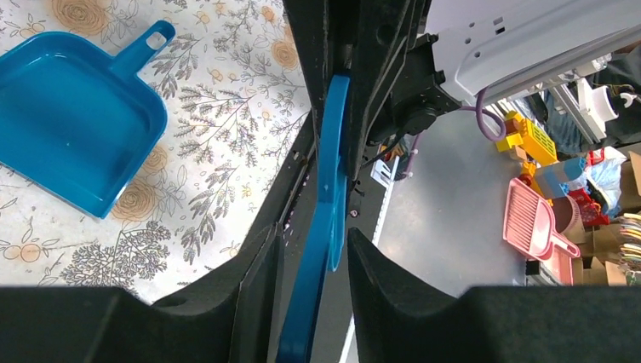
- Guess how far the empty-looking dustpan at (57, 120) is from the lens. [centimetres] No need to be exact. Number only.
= 29
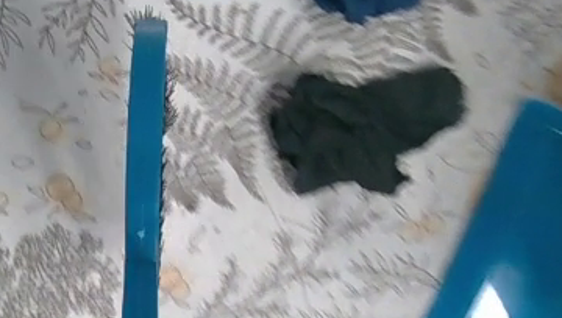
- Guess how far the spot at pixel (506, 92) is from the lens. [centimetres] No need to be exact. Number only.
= 30
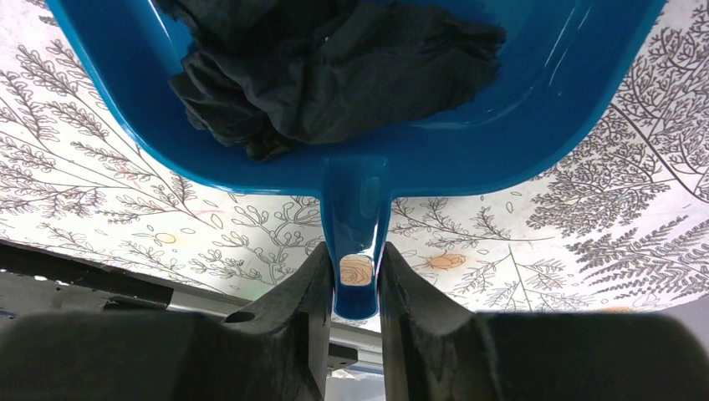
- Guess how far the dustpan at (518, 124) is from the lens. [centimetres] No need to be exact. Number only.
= 10
